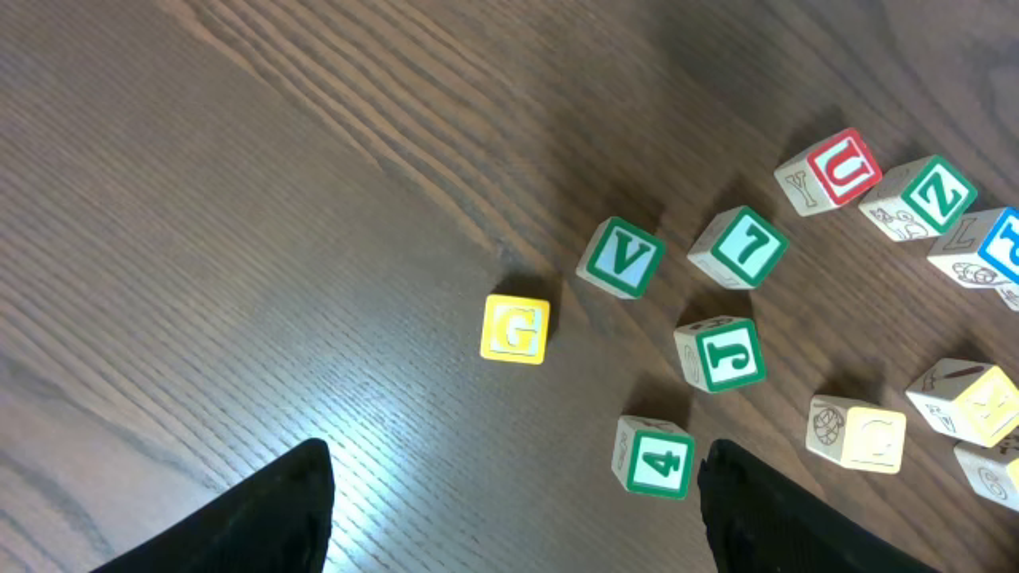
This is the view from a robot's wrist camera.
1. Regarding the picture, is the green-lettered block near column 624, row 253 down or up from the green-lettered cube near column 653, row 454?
up
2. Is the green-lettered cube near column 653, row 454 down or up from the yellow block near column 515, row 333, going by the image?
down
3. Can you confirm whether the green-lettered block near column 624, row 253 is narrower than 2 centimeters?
no
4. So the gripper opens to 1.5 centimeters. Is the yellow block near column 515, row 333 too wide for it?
yes
